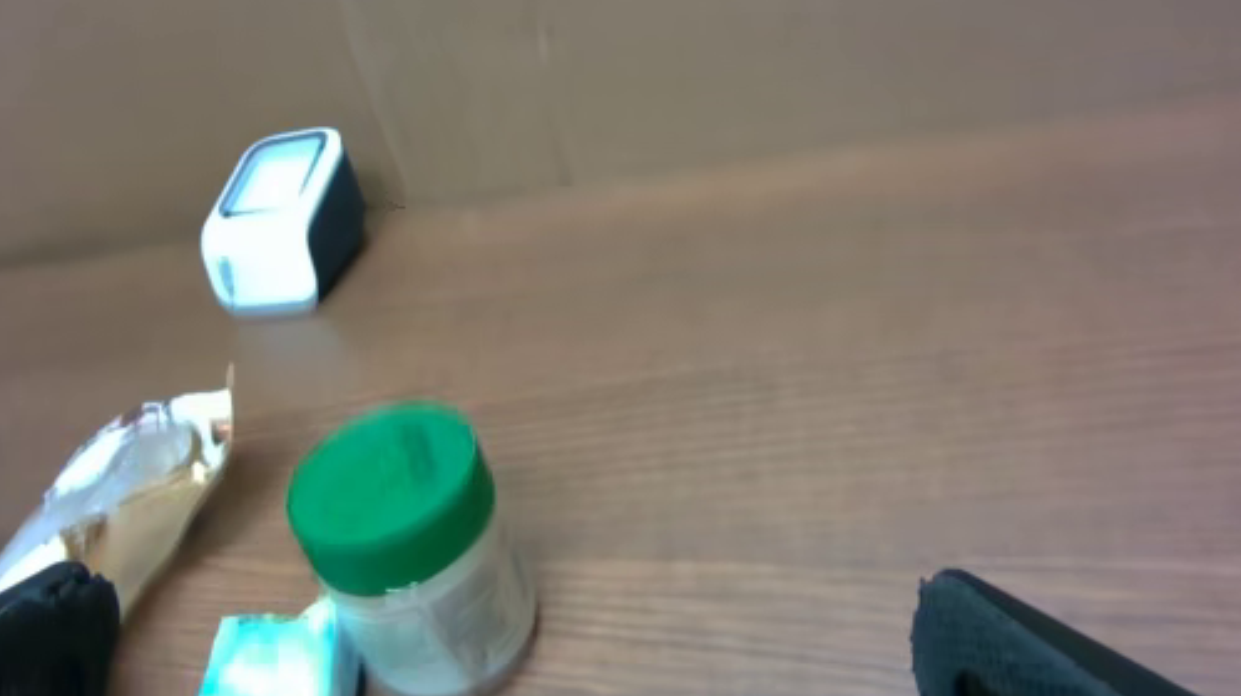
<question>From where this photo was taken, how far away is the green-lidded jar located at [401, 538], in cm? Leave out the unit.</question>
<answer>23.8</answer>
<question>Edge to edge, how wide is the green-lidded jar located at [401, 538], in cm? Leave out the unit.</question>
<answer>5.5</answer>
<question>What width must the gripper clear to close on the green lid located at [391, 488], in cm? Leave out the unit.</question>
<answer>6.0</answer>
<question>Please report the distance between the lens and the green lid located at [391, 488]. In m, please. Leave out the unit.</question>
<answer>0.253</answer>
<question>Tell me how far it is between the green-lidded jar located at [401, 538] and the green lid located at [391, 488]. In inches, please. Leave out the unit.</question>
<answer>0.8</answer>
